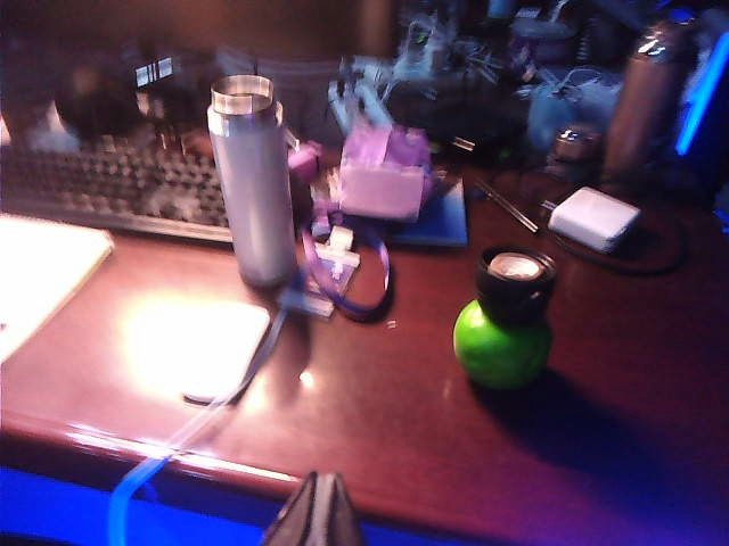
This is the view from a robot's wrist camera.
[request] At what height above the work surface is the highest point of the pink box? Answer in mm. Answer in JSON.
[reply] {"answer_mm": 92}
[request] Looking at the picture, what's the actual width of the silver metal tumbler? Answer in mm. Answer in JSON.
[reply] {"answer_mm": 63}
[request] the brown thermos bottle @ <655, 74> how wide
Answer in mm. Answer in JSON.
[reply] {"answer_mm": 71}
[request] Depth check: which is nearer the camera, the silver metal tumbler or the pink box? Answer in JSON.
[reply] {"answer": "silver metal tumbler"}
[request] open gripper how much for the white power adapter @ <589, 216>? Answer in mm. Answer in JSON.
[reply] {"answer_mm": 81}
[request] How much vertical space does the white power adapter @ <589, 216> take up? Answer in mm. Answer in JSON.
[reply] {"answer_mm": 30}
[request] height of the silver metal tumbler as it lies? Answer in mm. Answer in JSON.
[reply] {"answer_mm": 197}
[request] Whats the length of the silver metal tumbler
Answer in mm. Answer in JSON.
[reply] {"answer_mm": 212}
